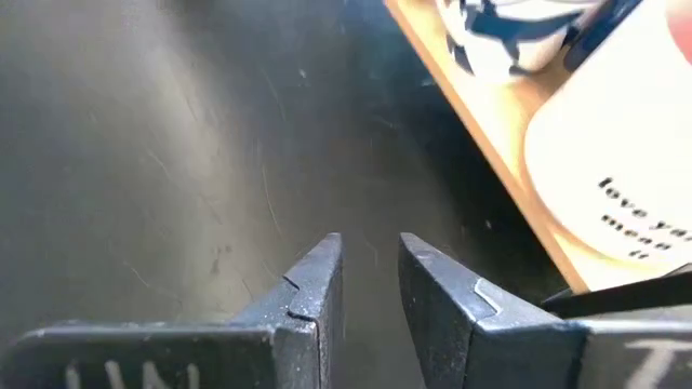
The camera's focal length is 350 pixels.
What depth does the camera see the surface at (597,278) at?
[1] 165 millimeters
[2] 333 millimeters
Answer:
[1] 165 millimeters
What's the depth to the surface at (211,190)?
[1] 225 millimeters
[2] 42 millimeters
[3] 129 millimeters
[4] 74 millimeters
Answer:
[1] 225 millimeters
Could you estimate how far the wooden shelf seen at (492,146) is from the camera?
[1] 197 millimeters
[2] 315 millimeters
[3] 504 millimeters
[4] 123 millimeters
Answer:
[1] 197 millimeters
Camera-to-surface at (38,184) range?
[1] 80 millimeters
[2] 221 millimeters
[3] 367 millimeters
[4] 133 millimeters
Answer:
[2] 221 millimeters
